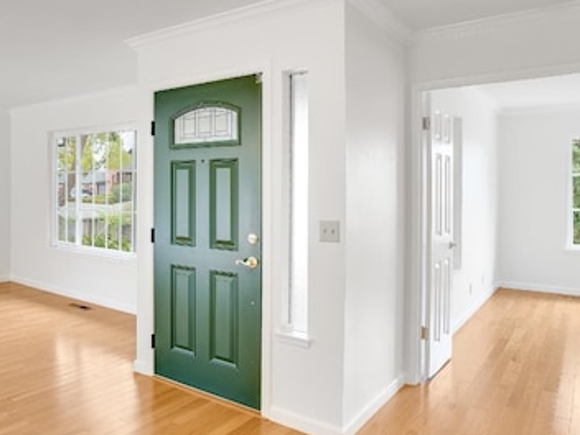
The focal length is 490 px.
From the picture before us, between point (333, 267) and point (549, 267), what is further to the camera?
point (549, 267)

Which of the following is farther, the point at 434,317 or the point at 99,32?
the point at 434,317

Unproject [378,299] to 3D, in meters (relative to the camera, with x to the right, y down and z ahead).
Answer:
(0.53, 0.52, 3.36)

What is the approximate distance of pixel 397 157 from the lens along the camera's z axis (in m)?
3.61

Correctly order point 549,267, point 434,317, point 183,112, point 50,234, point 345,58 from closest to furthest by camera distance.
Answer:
point 345,58, point 183,112, point 434,317, point 50,234, point 549,267

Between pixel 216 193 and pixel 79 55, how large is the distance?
1840 mm

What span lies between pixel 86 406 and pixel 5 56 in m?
2.91

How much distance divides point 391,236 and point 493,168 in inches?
169

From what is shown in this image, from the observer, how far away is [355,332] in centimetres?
304

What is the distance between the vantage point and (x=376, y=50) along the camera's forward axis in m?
3.20

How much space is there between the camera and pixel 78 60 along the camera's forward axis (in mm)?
4003

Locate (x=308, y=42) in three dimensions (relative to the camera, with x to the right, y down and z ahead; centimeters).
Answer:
(9, -102, 287)

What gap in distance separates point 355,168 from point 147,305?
1856 millimetres

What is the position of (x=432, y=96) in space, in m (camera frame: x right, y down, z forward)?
(1.03, -0.92, 3.93)

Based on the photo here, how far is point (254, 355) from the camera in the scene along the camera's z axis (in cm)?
315

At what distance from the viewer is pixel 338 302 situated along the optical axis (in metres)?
2.90

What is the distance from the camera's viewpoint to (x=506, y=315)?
6087 millimetres

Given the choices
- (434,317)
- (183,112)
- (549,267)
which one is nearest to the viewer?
(183,112)

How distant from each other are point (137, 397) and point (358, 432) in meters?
1.41

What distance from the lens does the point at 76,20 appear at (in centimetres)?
302

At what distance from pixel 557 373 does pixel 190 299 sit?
289 cm

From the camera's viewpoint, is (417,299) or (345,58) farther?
(417,299)

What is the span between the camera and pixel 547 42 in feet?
10.8
